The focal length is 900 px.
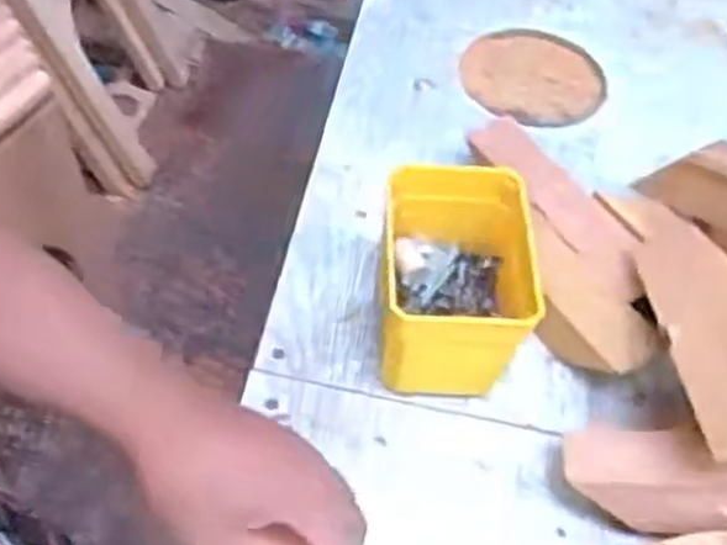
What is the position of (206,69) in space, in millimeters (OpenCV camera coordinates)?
(-377, -486, 2124)

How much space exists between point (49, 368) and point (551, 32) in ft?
1.792

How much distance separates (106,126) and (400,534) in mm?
1343

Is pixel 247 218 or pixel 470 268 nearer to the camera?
pixel 470 268

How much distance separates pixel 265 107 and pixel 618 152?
138.1 cm

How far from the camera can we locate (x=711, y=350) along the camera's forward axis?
51.0 cm

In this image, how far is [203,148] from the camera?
73.36 inches

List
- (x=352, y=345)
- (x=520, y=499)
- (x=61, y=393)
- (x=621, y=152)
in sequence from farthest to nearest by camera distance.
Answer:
(x=621, y=152) > (x=352, y=345) > (x=520, y=499) > (x=61, y=393)

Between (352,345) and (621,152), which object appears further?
(621,152)

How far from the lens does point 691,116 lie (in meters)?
0.721

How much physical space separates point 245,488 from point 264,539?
2.9cm

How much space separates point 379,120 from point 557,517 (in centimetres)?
32.9

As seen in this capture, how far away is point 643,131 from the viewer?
70.9 cm

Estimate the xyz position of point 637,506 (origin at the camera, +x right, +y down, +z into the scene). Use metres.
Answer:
(0.143, 0.123, 0.492)

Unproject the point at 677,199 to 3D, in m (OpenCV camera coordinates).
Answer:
(0.197, -0.047, 0.598)

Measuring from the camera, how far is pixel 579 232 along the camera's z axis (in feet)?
1.961

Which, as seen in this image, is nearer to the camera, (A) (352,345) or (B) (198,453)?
(B) (198,453)

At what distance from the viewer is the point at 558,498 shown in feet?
1.709

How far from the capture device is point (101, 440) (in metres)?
1.416

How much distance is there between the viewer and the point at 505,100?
2.363ft

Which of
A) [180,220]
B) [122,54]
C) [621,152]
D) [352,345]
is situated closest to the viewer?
[352,345]

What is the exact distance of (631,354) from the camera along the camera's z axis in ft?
1.832

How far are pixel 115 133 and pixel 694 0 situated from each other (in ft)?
3.757
